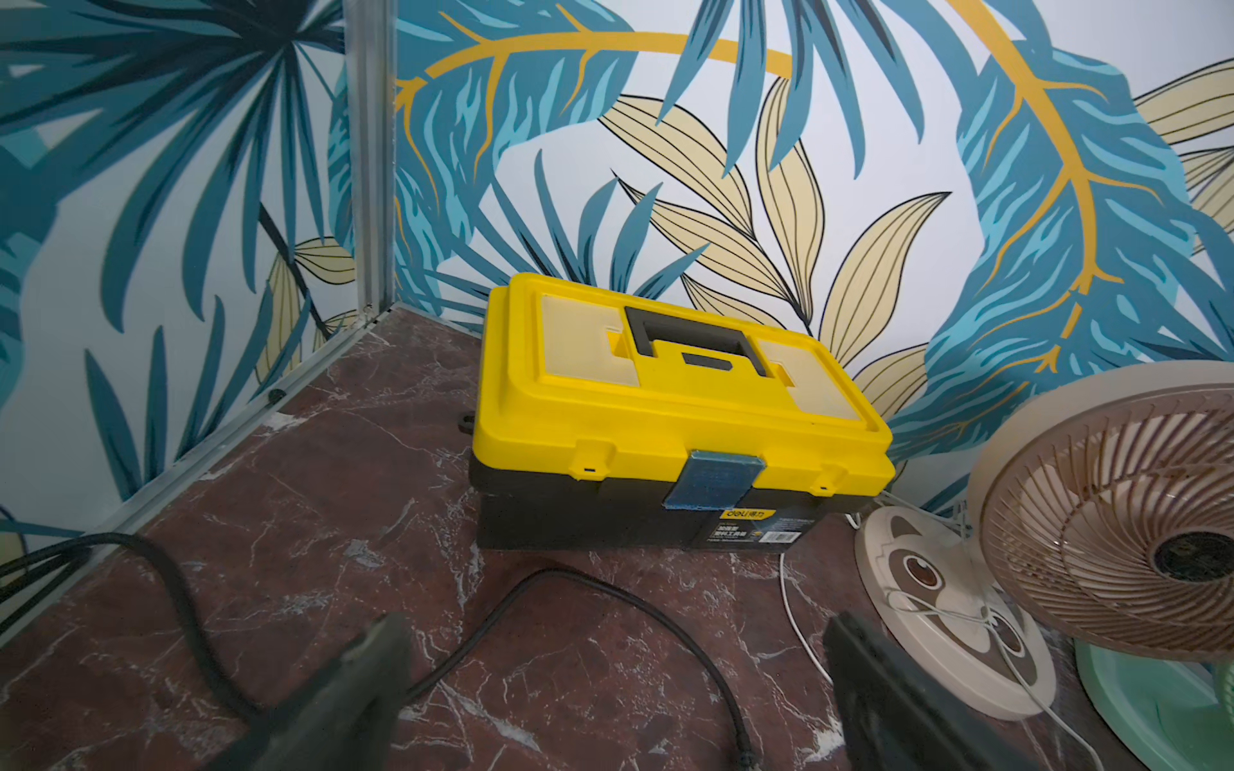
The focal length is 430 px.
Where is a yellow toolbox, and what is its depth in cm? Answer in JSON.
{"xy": [670, 426], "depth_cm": 29.0}
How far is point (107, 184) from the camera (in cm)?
26.3
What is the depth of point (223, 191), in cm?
33.7
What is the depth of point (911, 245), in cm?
45.0
